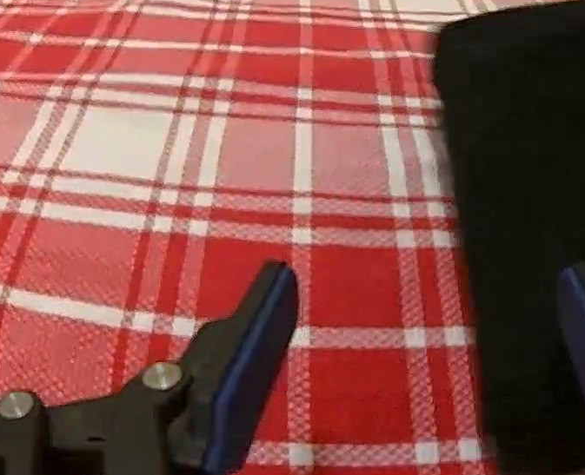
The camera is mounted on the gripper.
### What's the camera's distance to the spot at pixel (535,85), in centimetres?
17.7 cm

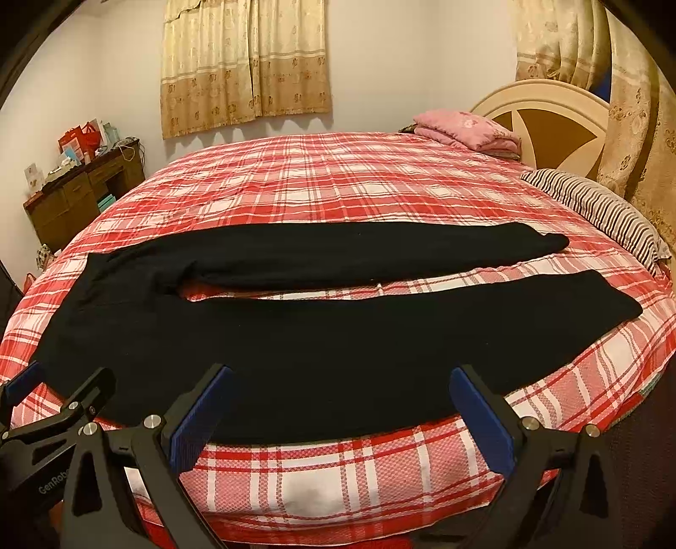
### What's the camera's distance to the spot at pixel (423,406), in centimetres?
17.9 cm

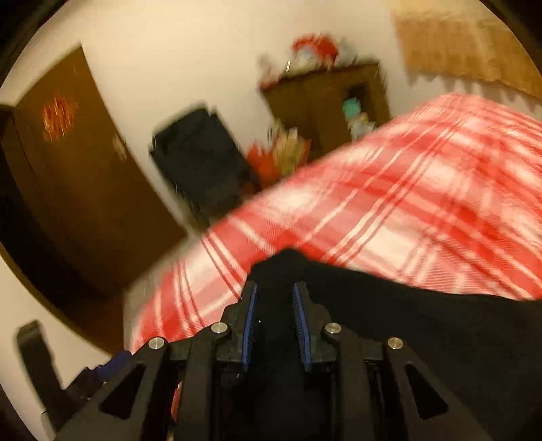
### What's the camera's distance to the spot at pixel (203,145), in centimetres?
132.9 cm

